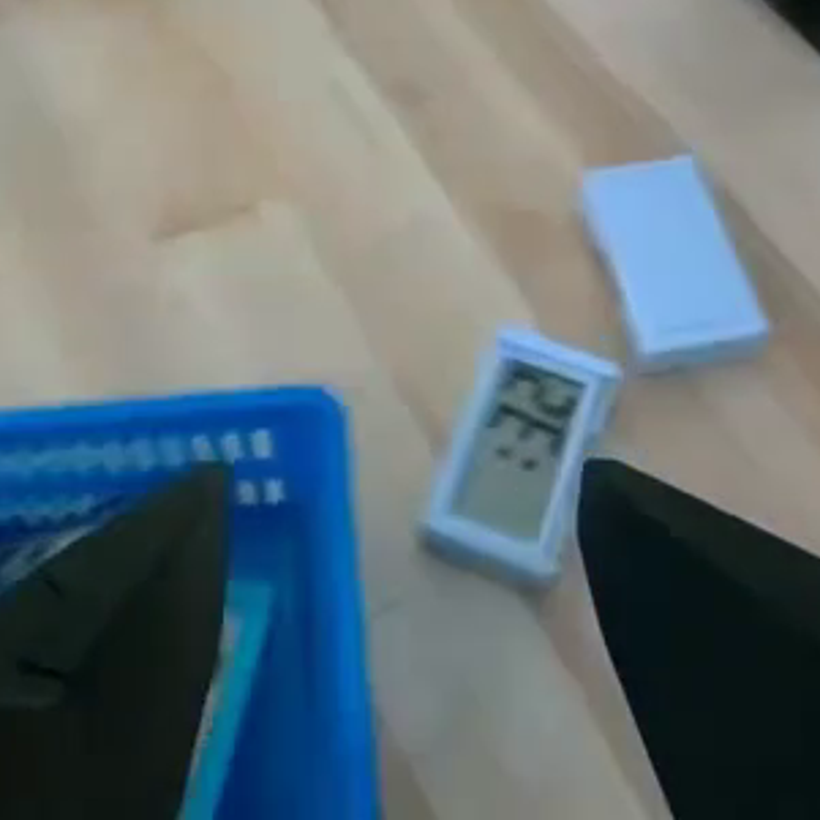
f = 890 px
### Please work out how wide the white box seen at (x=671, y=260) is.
1.4 inches

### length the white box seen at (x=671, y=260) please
2.5 inches

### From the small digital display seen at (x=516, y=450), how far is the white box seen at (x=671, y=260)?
2.8 inches

